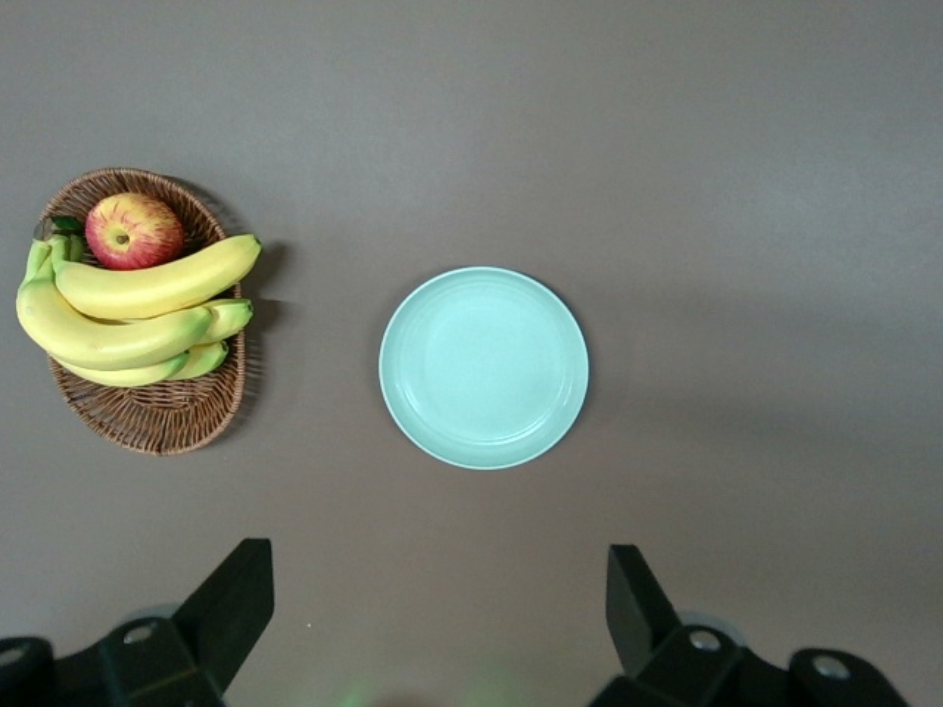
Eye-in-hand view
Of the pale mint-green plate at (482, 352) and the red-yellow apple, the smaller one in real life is the red-yellow apple.
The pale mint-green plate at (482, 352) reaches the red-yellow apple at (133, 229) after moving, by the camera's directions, 300 mm to the left, 105 mm up and 74 mm back.
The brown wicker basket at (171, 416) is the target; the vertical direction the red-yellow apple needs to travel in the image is down.
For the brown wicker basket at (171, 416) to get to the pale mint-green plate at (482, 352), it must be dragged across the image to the right.
